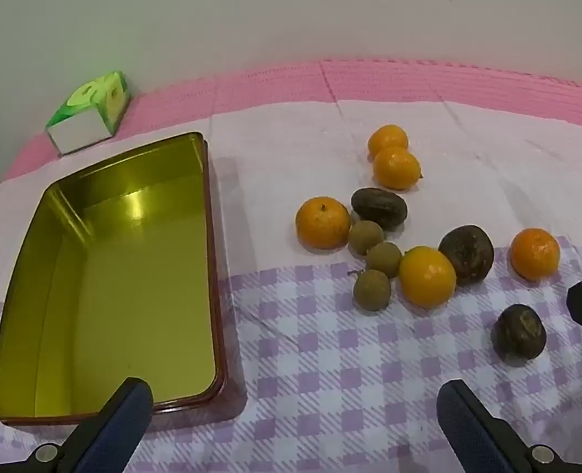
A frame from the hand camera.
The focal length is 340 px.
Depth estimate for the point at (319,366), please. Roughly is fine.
7 in.
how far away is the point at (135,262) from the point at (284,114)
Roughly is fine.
9 in.
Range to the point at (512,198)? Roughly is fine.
11 in.
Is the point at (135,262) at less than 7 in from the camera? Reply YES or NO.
NO.
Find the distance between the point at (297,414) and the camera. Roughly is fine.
7 in.
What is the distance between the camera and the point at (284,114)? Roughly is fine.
15 in.
